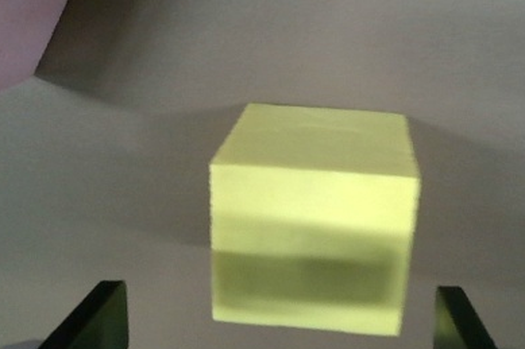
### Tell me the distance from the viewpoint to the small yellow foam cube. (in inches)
6 inches

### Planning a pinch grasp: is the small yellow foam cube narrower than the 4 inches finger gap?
yes

